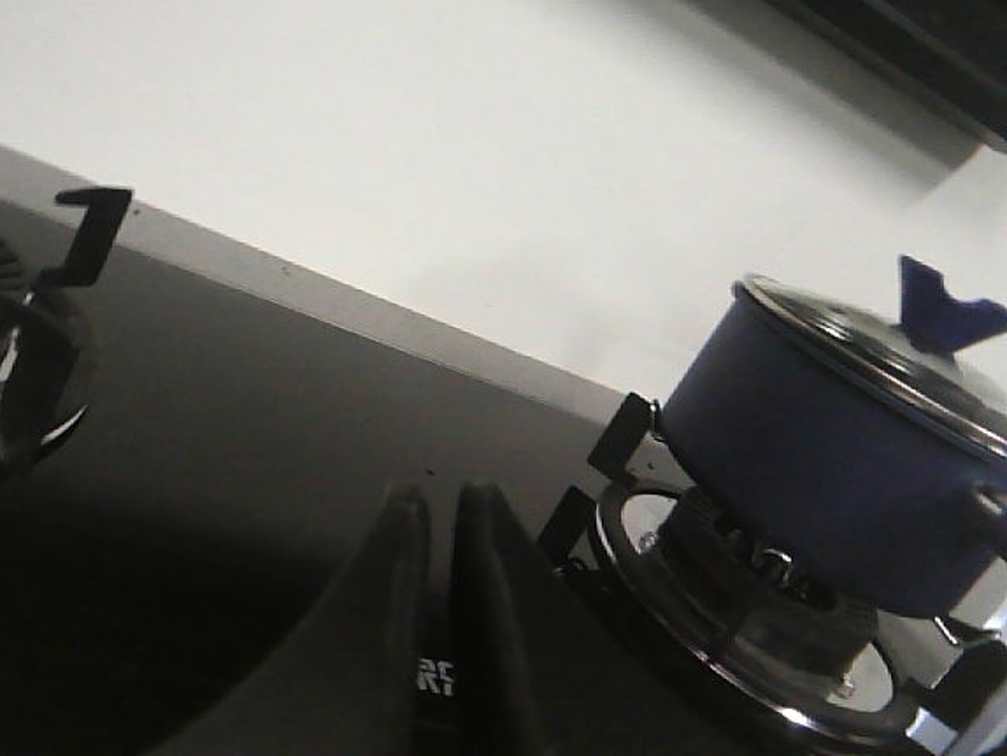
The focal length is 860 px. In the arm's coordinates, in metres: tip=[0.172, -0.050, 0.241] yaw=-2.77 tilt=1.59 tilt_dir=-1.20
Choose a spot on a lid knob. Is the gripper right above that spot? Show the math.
Lid knob: pixel (941, 306)
Going straight down, the gripper lands: below the picture
Error right in the picture ≈ 0.226 m
Error up in the picture ≈ 0.257 m
Picture right, in the arm's axes = (cos(yaw), sin(yaw)) = (cos(-2.77), sin(-2.77)) = (-0.932, -0.363)
Picture up, in the arm's axes = (-sin(yaw), cos(yaw)) = (0.363, -0.932)
Move = error right × picture right + error up × picture up = 0.226 × (-0.932, -0.363) + 0.257 × (0.363, -0.932) = (-0.117, -0.322) m
New position = tip + move = (0.172, -0.050) + (-0.117, -0.322) = (0.055, -0.372) m
Length of the move = √((-0.117)² + (-0.322)²) = 0.343 m
Lined up (within 0.02 m)? 0.343 ≥ 0.02, so no
